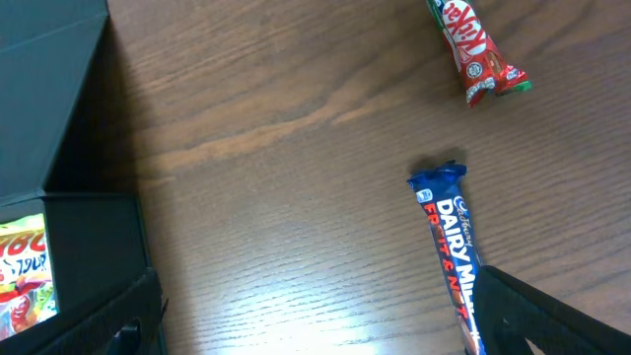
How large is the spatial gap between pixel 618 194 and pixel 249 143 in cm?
25.7

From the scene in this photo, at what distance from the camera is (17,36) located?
1.001ft

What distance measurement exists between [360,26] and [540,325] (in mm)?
229

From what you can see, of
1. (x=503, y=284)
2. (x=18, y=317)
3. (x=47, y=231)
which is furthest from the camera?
(x=18, y=317)

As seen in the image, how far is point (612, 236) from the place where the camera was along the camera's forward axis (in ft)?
0.674

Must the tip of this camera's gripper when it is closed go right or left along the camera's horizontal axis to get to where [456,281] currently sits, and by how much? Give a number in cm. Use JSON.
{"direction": "right", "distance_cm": 9.1}

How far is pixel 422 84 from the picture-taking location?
0.232 meters

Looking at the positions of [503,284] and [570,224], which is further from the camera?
[570,224]

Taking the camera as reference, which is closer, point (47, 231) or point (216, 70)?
point (47, 231)

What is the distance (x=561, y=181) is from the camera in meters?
0.212

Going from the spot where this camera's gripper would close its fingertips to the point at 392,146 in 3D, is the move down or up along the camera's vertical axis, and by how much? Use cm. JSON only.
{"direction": "up", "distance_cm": 5.6}

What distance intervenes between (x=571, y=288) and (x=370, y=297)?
0.132m

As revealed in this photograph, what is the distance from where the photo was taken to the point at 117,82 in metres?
0.283

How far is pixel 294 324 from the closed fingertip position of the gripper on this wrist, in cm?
16.9

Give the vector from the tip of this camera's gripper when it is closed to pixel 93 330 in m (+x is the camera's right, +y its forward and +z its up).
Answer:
(-0.047, -0.027, 0.001)

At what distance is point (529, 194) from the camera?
8.49 inches

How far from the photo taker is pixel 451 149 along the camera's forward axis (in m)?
0.227

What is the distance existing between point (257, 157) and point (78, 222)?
5.13 inches

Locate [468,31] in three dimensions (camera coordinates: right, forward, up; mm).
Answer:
(99, 200, 91)

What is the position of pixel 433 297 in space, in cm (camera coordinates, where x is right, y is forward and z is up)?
(8.5, 22.5, -8.6)

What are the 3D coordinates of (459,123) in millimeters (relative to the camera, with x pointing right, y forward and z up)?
(105, 226, 37)

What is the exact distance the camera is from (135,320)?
0.083m

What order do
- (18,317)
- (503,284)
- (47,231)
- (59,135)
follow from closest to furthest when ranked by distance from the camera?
(503,284) < (47,231) < (59,135) < (18,317)

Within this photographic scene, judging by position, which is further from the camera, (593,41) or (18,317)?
(18,317)

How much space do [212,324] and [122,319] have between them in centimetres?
20.1

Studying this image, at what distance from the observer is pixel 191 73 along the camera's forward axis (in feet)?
0.882

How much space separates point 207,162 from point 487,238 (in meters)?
0.219
